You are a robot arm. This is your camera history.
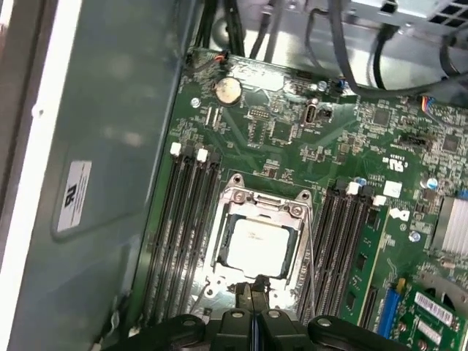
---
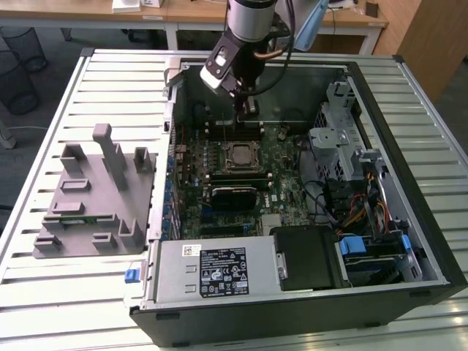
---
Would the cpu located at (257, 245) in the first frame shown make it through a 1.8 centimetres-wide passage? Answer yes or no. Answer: no
